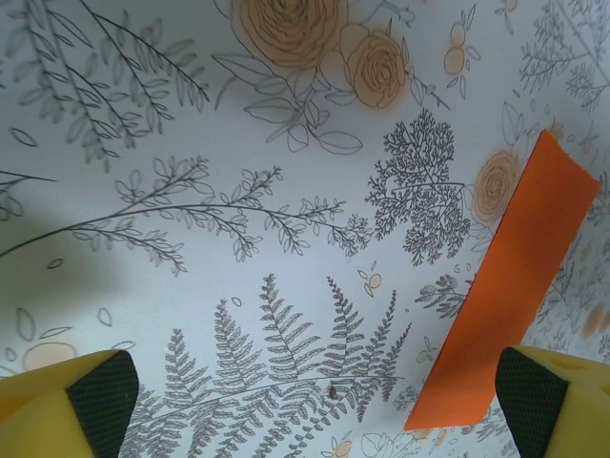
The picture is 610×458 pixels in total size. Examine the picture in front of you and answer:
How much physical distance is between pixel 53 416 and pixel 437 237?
16.8cm

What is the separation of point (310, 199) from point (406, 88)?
0.060 metres

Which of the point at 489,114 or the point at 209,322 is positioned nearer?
the point at 209,322

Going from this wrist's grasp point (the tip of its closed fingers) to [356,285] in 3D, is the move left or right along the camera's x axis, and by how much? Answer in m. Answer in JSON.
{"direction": "right", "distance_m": 0.020}

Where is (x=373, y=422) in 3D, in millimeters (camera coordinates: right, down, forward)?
(37, 108, 208)

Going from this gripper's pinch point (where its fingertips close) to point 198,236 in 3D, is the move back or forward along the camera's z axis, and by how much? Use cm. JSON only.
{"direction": "forward", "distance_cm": 2.7}

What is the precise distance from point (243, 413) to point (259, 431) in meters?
0.015

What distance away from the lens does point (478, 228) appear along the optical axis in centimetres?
20.6

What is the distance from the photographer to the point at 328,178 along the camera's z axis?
14.1cm

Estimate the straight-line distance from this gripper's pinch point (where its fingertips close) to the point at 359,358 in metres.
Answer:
0.098

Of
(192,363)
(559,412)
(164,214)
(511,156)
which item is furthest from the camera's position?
(511,156)

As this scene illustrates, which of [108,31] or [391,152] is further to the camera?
[391,152]

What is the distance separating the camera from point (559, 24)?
0.620 ft

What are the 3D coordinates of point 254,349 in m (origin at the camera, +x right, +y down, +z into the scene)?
(-0.021, 0.048, 0.147)

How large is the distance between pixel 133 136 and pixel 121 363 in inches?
2.34

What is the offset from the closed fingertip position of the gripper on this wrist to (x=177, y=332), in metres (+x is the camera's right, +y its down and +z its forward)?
(-0.047, 0.001, 0.034)

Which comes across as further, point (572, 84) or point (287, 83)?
point (572, 84)

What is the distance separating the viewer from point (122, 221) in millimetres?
107

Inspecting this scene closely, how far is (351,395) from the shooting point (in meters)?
0.189

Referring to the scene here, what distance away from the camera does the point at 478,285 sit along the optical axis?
22.4 centimetres

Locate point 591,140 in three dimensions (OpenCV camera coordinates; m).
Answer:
(0.190, -0.060, 0.246)

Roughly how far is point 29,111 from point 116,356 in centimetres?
6.3

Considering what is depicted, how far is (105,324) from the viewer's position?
11.3 cm

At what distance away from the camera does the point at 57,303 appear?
0.343 ft

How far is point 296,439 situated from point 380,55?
0.568ft

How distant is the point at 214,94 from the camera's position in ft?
0.362

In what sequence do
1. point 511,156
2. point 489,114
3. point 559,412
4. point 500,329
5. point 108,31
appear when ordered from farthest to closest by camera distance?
1. point 500,329
2. point 511,156
3. point 489,114
4. point 108,31
5. point 559,412
